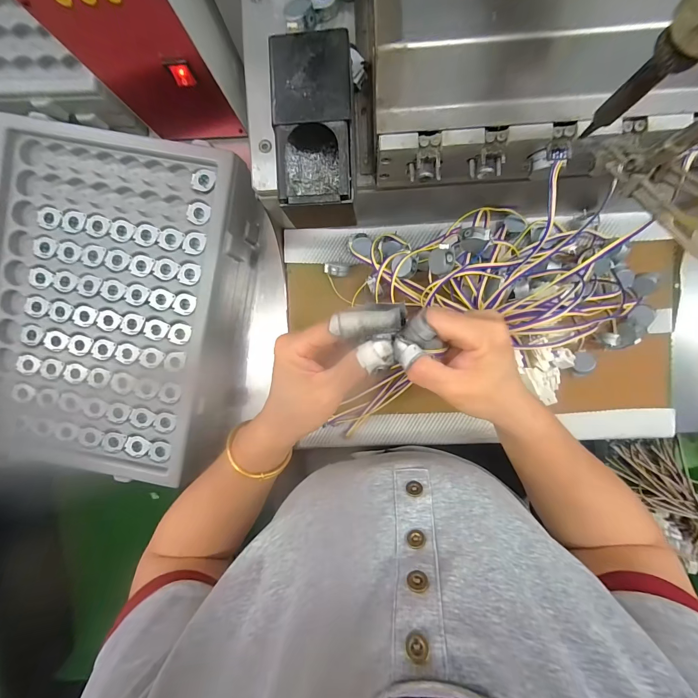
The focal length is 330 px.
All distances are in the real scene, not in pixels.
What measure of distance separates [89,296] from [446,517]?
0.453m

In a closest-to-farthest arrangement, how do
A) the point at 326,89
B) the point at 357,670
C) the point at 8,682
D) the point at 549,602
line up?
1. the point at 357,670
2. the point at 549,602
3. the point at 326,89
4. the point at 8,682

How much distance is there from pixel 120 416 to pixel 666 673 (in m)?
0.497

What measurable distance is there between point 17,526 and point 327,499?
2.888ft

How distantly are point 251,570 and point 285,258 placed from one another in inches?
12.16

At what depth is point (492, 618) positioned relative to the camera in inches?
6.86

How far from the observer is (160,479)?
38.8 cm

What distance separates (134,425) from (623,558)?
508 mm

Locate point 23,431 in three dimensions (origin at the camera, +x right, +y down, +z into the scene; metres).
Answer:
(-0.405, 0.102, 0.416)

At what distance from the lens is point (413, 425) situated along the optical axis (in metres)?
0.418

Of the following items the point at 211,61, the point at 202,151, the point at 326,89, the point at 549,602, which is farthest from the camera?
the point at 202,151

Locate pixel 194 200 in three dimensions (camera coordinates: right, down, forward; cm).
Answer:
(-18.2, -17.5, 39.4)

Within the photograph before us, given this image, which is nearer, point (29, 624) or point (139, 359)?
point (139, 359)

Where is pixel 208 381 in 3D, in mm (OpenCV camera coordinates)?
(-171, 40, 408)

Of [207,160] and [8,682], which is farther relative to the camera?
[8,682]

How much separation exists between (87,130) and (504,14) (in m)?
0.450

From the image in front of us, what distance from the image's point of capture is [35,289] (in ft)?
1.333

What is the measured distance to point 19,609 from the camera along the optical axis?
0.724 m

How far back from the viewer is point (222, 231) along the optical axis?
38.4 cm

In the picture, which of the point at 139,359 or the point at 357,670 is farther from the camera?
the point at 139,359

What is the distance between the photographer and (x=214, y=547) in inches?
11.06

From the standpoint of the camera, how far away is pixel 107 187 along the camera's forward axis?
0.405 meters

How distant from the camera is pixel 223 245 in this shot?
38.6 cm
